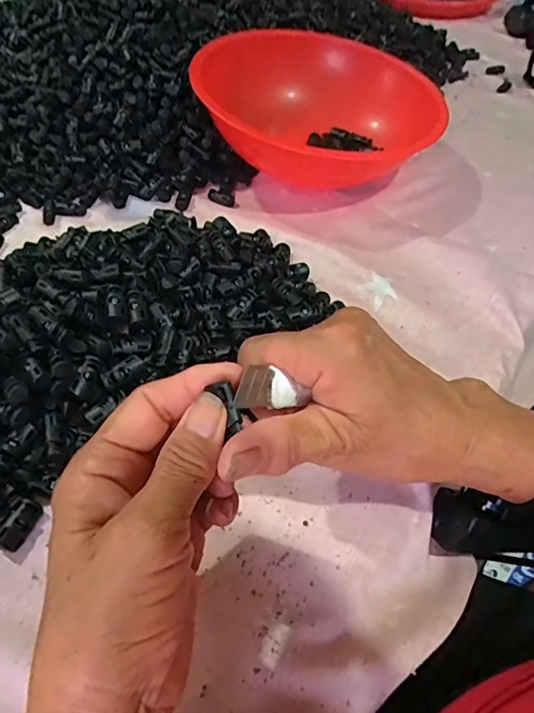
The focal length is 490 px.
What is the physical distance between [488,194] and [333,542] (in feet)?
1.294

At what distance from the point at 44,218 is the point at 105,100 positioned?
0.481 feet

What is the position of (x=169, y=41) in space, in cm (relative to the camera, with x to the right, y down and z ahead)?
(-10.3, -33.2, 52.1)

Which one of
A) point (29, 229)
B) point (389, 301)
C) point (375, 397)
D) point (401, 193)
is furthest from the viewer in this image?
point (401, 193)

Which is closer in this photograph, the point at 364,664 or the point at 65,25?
the point at 364,664

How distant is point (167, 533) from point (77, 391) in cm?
16.0

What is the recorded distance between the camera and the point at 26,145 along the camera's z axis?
1.626 ft

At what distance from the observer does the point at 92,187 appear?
0.476 meters

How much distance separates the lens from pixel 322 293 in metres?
0.391

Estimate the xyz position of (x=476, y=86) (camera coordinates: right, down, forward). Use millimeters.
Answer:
(284, -365, 670)

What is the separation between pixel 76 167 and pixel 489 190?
41.3cm

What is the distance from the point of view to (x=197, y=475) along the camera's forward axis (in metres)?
0.192

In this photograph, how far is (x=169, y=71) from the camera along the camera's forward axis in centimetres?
50.8

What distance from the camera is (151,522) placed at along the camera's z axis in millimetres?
169

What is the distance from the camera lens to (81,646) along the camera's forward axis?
15.3 centimetres

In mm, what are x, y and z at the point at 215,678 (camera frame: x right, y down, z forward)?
(-24, 147, 227)

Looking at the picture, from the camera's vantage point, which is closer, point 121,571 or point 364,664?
point 121,571

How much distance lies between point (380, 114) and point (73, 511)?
485mm

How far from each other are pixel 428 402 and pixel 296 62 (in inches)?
17.66

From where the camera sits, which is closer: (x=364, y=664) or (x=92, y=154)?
(x=364, y=664)

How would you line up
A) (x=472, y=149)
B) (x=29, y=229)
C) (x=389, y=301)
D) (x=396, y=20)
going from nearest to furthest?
(x=389, y=301) < (x=29, y=229) < (x=472, y=149) < (x=396, y=20)

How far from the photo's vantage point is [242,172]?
500mm

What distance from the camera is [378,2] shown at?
0.641 m
